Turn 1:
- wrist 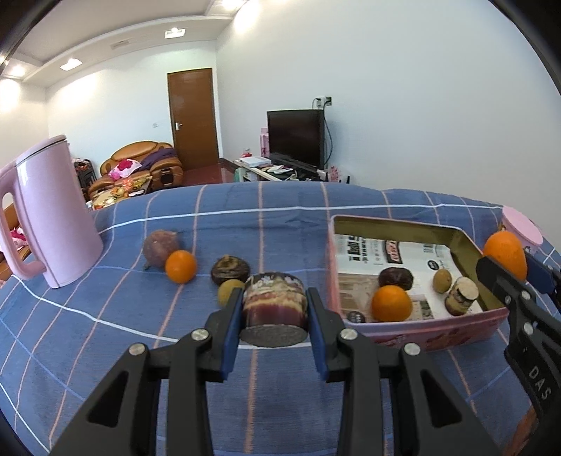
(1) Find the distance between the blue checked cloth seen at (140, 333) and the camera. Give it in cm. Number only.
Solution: 16.5
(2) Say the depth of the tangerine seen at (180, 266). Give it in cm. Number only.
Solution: 22.0
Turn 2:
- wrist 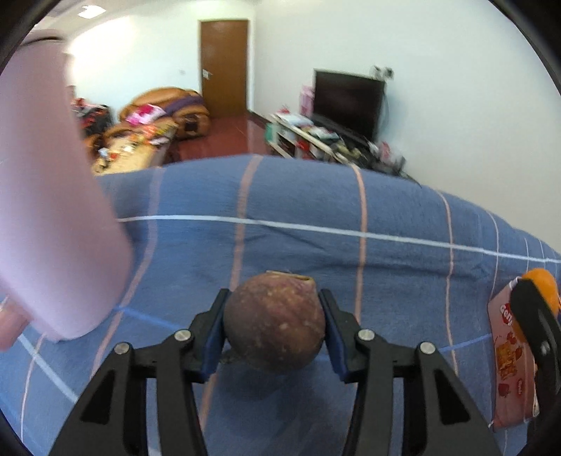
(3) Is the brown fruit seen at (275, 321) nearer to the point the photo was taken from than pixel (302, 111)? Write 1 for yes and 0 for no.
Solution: 1
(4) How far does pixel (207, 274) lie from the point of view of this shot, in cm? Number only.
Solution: 16.1
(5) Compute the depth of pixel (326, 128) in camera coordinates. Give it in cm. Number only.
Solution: 156.5
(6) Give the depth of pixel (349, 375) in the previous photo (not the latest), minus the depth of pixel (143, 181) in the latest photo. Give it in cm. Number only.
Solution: -12.2
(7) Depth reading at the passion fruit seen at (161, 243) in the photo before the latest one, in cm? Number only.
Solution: 23.1
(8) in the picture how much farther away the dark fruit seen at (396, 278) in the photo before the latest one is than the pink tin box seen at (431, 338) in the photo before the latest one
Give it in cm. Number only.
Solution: 5.4
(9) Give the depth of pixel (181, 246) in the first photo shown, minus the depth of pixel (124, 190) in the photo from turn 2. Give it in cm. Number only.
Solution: 8.7
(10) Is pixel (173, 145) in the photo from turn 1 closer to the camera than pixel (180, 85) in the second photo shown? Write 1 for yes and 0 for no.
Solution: 0
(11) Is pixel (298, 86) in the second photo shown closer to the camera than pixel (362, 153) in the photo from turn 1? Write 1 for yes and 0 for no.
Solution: 0
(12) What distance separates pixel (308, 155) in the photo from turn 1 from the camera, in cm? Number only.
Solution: 154.9
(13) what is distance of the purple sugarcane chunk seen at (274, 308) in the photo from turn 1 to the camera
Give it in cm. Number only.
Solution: 9.4
